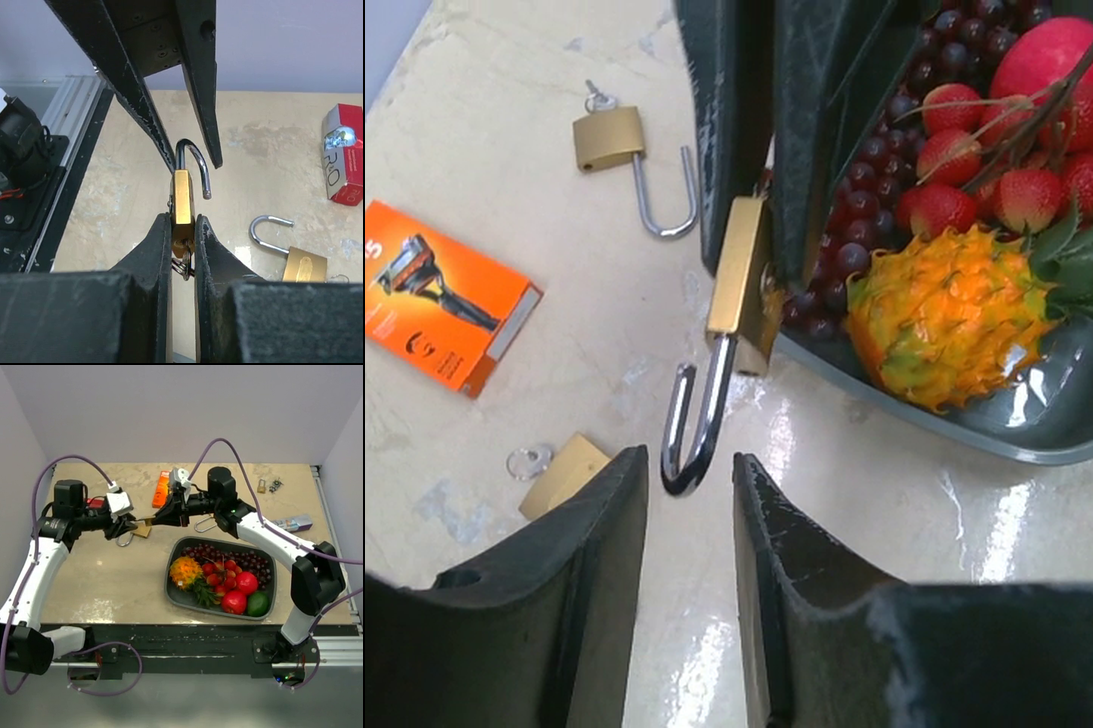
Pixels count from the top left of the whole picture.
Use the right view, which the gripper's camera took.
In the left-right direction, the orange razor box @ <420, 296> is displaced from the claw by 22 cm to the left.
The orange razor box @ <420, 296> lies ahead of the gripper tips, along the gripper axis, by 27 cm.
